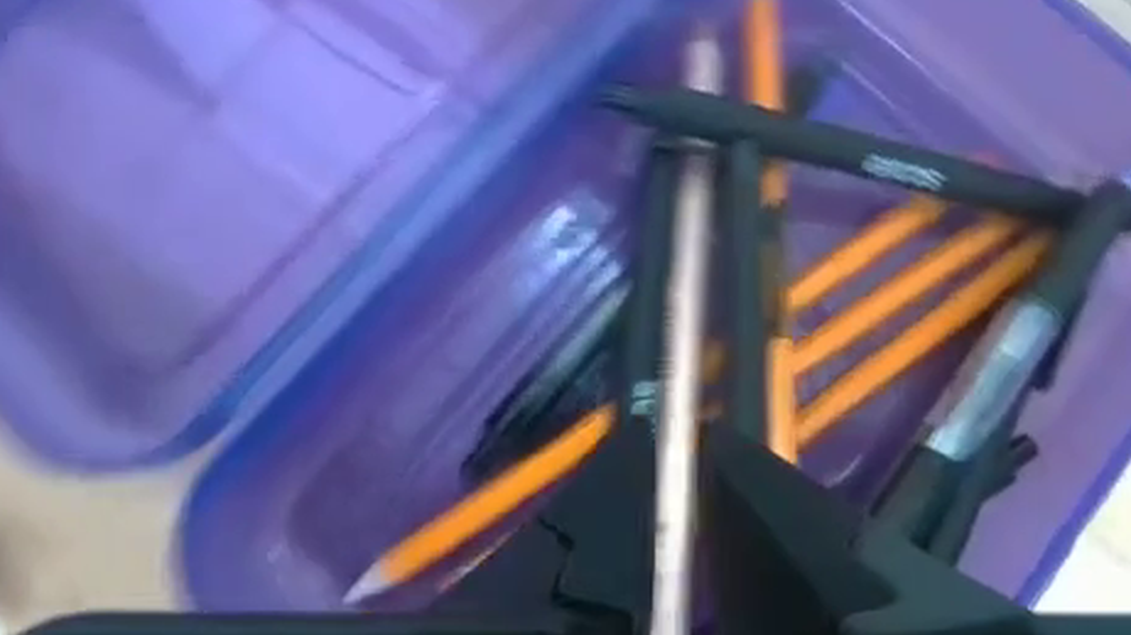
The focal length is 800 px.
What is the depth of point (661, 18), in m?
0.173
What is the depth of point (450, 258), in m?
0.181
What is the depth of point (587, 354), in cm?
18.2
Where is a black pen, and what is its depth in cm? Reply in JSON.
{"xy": [690, 114], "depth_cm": 17.1}
